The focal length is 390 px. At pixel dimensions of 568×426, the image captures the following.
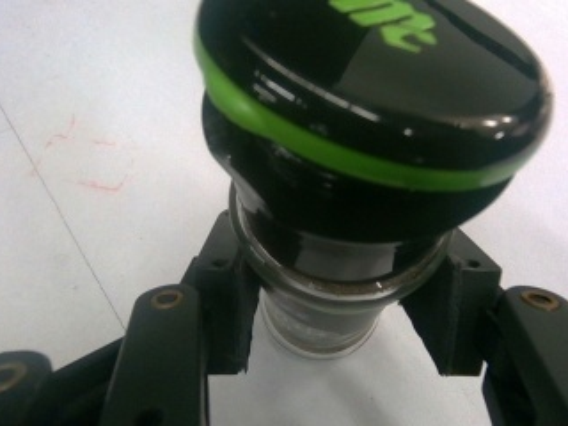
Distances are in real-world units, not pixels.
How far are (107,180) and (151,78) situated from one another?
0.06 m

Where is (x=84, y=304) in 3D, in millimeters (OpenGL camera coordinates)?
(-72, -33, -141)

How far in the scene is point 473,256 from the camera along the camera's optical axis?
0.08 meters

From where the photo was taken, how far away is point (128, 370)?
0.174 feet

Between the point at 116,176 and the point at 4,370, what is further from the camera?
the point at 116,176

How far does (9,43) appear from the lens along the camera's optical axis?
0.21 metres

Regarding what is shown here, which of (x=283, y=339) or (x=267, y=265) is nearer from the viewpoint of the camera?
(x=267, y=265)

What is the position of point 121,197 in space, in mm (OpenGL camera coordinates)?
(-68, 6, -162)

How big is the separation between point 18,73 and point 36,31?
0.03 metres

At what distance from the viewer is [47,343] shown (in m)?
0.13

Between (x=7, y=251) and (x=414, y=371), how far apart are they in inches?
6.22

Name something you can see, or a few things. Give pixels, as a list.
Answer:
- small glass jar [318, 315]
- black cap [380, 80]

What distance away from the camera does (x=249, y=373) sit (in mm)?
128

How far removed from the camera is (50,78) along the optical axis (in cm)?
19.6

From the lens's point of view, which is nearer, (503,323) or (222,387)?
(503,323)

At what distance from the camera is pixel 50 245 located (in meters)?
0.15

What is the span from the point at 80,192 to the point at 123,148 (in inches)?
1.06

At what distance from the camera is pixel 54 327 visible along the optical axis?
13.7cm
